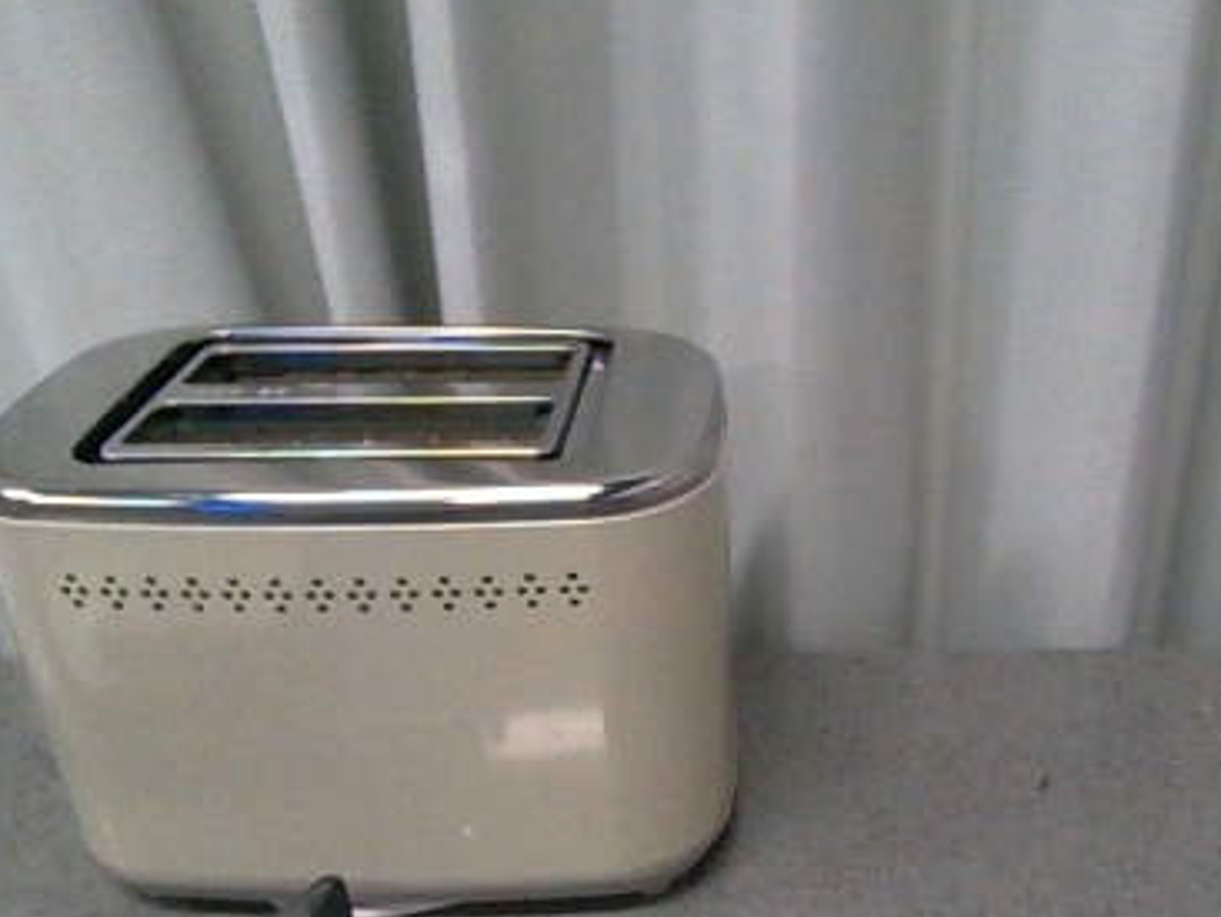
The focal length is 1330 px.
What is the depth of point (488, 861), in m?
0.48
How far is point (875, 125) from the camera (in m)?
0.56
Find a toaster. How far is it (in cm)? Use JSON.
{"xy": [365, 638], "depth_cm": 43.2}
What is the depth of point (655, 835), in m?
0.49
